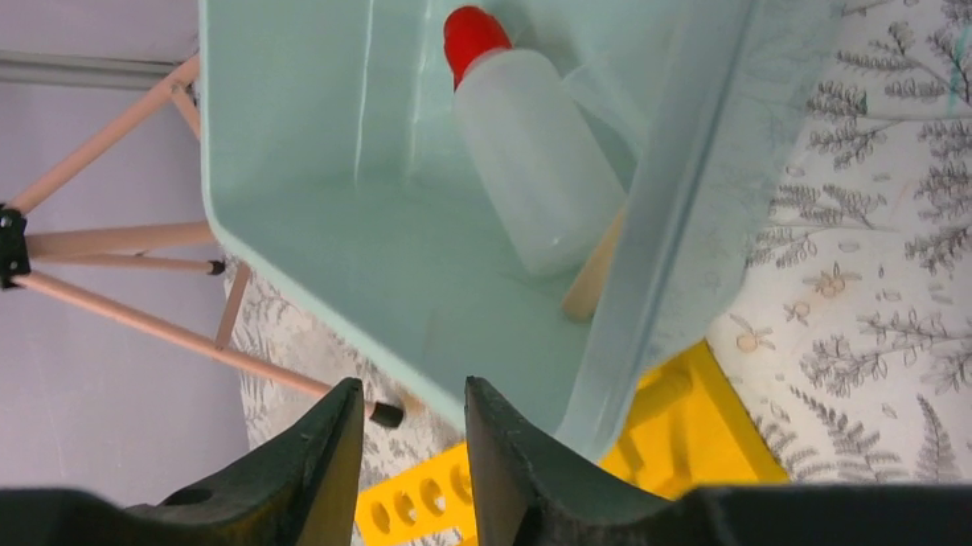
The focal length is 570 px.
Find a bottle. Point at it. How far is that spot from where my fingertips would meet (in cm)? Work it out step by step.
Where the fingertips would meet: pixel (413, 386), depth ≈ 14.9 cm
Bottle: pixel (549, 180), depth ≈ 26.4 cm
Ahead = object depth - fingertip depth = 26.4 - 14.9 = 11.5 cm
Right of the fingertips ≈ 6.2 cm
Down from the fingertips ≈ -8.1 cm
Distance = √(ahead² + right² + down²) = √(11.5² + 6.2² + (-8.1)²) = 15.4 cm
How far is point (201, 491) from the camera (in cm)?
7.5
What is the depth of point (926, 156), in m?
0.201
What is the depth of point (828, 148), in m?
0.223
